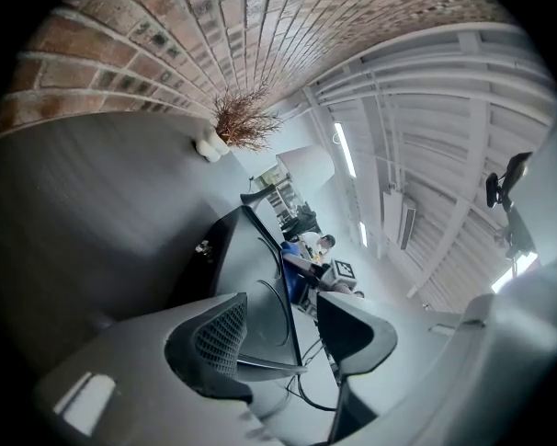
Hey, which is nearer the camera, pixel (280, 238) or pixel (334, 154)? Of pixel (280, 238) and pixel (334, 154), the shallower in depth is pixel (280, 238).
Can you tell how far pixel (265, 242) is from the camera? The scene depth at pixel (265, 242) is 272 mm.
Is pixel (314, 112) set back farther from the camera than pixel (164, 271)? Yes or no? Yes
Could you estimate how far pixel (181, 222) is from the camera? The camera is separated from pixel (181, 222) by 198 mm.
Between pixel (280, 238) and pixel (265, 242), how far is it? distance from pixel (265, 242) to pixel (280, 238) is roughly 523 mm
